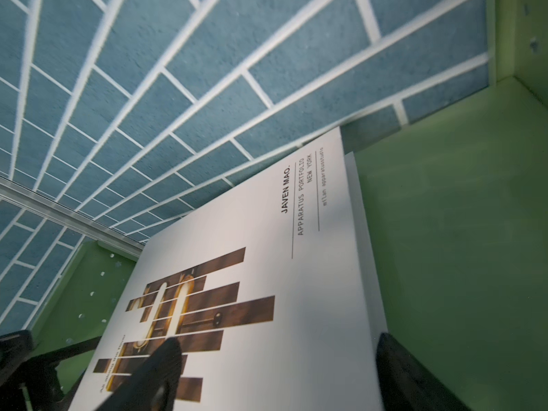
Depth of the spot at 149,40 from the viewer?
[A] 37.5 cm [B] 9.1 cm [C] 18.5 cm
[C]
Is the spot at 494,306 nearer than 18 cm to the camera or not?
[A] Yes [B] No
[A]
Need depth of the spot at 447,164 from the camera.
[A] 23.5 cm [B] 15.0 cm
[B]
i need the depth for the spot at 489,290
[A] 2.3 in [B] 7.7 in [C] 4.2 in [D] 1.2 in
[C]
